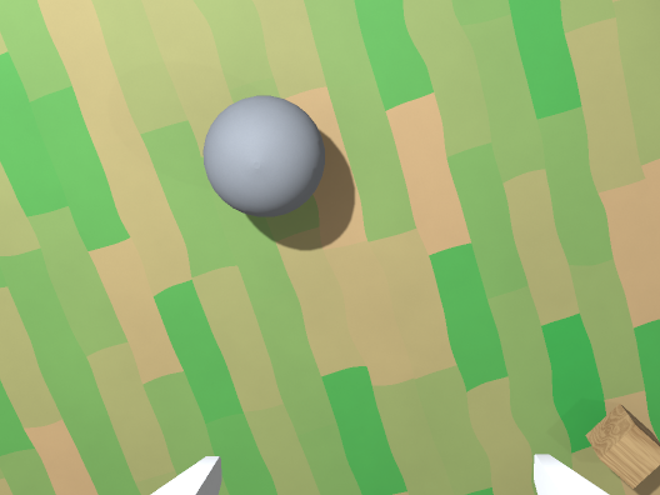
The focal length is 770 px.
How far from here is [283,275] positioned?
0.48 metres

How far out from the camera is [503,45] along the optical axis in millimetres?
443

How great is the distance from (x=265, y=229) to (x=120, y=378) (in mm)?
137

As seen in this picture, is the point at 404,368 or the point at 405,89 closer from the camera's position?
the point at 405,89

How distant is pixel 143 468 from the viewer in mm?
518

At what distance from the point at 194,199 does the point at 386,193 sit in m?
0.12

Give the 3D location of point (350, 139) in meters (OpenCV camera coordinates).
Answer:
(0.012, -0.064, 0.460)

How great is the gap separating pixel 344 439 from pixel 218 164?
0.683 feet

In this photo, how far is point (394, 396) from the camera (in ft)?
1.64

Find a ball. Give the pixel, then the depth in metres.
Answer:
(264, 156), 0.398 metres

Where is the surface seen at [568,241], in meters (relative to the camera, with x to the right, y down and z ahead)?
(0.147, -0.004, 0.469)

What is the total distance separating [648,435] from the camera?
0.47 m

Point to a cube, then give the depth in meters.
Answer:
[626, 446], 0.466 meters

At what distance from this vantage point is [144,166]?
0.47 metres

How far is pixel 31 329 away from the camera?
49.8 centimetres

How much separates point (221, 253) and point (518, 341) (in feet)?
0.64

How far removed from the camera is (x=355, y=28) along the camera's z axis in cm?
44.4
